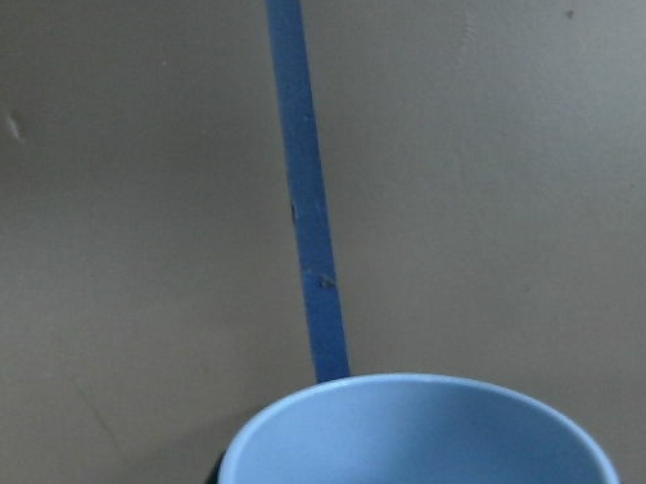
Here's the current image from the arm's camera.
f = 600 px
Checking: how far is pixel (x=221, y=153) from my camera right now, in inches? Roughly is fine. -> Around 7 inches.
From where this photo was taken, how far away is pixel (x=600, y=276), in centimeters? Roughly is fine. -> Approximately 19 centimeters.
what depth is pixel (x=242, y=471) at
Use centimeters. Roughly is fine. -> I'd estimate 12 centimeters.
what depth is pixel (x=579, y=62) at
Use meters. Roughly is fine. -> 0.19 meters or so.
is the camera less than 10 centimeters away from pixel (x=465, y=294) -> No
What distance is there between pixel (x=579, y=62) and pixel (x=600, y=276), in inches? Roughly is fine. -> Looks like 3 inches.
